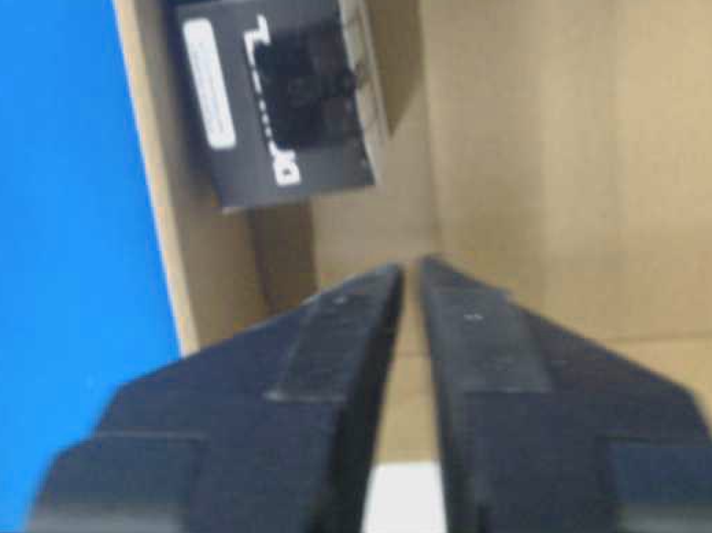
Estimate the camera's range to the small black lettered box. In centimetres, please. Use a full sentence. In camera coordinates, the small black lettered box has a depth of 25.2 cm.
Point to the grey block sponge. I don't see a grey block sponge.
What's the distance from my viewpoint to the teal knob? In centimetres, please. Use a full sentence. There isn't a teal knob in this view.
